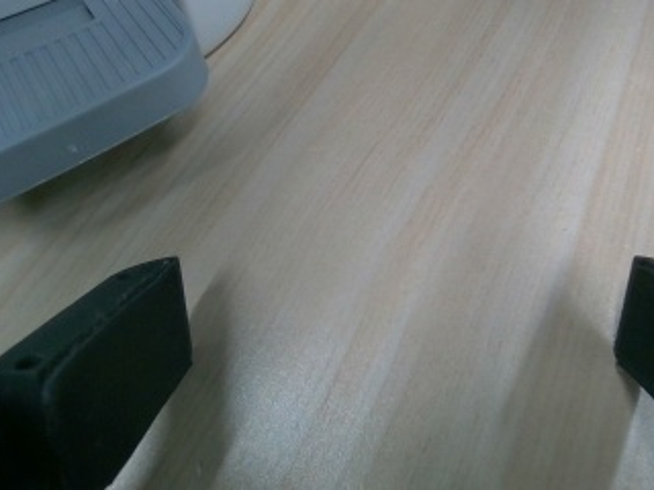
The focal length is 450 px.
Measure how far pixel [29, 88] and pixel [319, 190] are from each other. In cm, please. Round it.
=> 7 centimetres
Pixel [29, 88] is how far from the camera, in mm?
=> 94 millimetres
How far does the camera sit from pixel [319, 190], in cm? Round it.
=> 12 centimetres
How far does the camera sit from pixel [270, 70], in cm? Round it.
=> 14 centimetres
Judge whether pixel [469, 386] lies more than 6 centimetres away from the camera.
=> Yes
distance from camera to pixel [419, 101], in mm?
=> 130 millimetres
